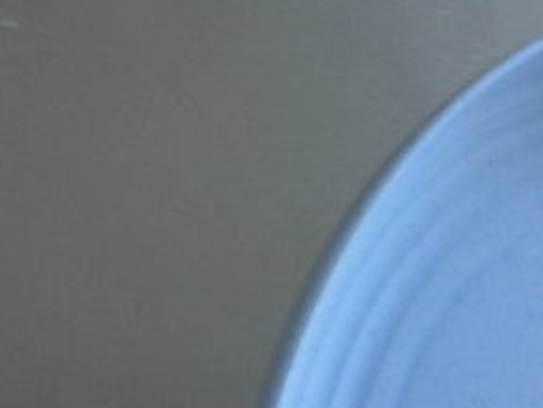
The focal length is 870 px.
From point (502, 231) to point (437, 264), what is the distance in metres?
0.019

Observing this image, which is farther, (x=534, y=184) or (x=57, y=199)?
(x=57, y=199)

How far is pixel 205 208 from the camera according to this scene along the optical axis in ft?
0.957

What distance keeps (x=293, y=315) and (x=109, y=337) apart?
0.065 m

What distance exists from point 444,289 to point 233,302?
0.118 m

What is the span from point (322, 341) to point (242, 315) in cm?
12.9

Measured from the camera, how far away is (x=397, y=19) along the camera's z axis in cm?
32.1

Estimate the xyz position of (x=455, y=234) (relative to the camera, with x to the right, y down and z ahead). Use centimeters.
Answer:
(3.8, 0.6, 18.8)

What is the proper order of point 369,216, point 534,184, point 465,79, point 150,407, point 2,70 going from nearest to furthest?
point 369,216
point 534,184
point 2,70
point 150,407
point 465,79

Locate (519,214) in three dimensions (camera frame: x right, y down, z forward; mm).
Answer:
(53, 2, 197)

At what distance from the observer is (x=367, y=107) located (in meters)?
0.317

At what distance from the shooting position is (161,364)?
28.7cm

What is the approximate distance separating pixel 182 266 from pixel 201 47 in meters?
0.074

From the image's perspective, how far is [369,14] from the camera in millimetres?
317

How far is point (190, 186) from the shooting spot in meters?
0.289

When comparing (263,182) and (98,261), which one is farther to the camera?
(263,182)

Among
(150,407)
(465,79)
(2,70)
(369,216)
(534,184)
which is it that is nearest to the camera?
(369,216)

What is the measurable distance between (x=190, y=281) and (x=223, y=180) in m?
0.036

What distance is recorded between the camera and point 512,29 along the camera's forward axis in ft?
1.121

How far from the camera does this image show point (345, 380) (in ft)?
0.585

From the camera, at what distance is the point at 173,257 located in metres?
0.288

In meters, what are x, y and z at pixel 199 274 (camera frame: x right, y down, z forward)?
(-0.024, 0.023, 0.291)

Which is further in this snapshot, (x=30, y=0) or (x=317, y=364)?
(x=30, y=0)
